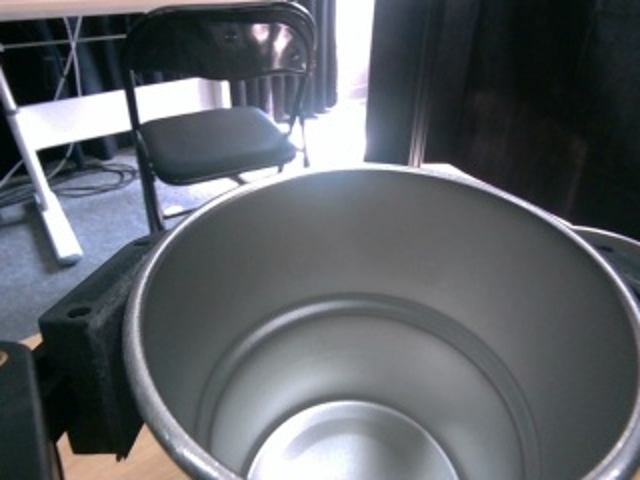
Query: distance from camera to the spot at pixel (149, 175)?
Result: 106.3 cm
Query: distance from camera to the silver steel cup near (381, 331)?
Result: 10.2 cm
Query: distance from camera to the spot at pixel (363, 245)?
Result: 9.7 cm
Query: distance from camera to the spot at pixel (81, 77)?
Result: 172.7 cm
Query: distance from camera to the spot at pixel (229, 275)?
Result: 8.7 cm
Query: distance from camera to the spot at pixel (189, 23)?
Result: 89.4 cm
